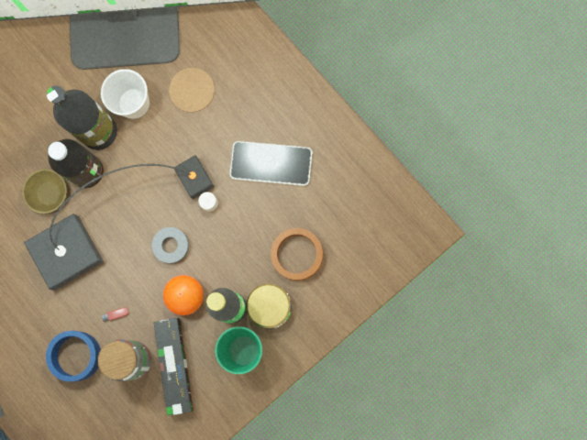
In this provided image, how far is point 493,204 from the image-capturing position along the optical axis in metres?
2.900

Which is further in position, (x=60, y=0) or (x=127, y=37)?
(x=127, y=37)

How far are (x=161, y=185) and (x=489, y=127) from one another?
1160 millimetres

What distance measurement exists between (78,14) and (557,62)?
1.443 metres

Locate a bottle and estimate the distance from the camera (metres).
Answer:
(83,117), 1.921 metres

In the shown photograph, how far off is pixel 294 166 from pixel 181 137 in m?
0.235

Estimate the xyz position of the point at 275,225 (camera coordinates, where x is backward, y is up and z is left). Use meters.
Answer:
(-2.081, -0.010, 0.035)

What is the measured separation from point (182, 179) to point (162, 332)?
0.297 meters

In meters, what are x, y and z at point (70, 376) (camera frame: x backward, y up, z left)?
(-2.018, -0.295, 0.422)

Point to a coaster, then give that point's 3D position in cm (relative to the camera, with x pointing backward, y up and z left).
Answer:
(192, 90), at (-212.2, 25.8, 20.1)

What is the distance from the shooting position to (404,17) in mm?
2984

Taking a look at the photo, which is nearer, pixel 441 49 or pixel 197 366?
pixel 197 366

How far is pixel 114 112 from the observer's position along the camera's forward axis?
2037 millimetres

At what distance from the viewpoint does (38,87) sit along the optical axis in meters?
2.147

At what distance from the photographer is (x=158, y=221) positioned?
6.877 feet

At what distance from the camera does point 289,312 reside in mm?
2025

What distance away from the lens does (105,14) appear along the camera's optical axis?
2093mm

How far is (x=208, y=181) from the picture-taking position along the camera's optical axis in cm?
206.5
